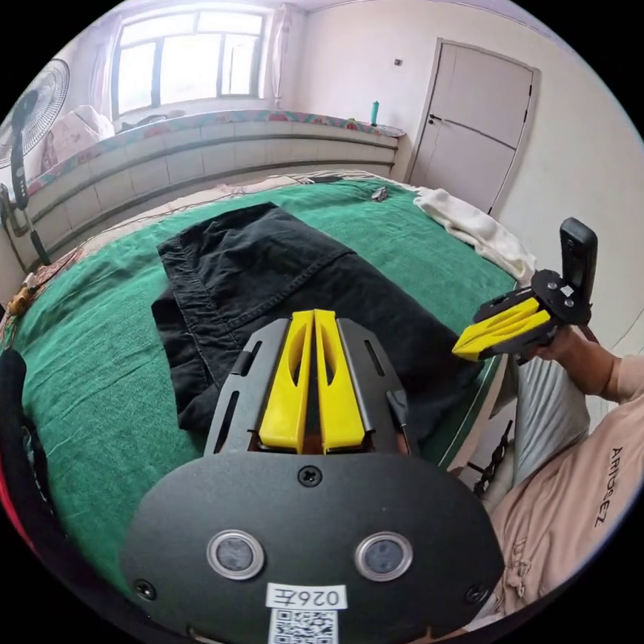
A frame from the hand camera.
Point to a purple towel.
not found
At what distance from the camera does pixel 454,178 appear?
161.8cm
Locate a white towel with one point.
477,229
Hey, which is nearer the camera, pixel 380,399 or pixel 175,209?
pixel 380,399
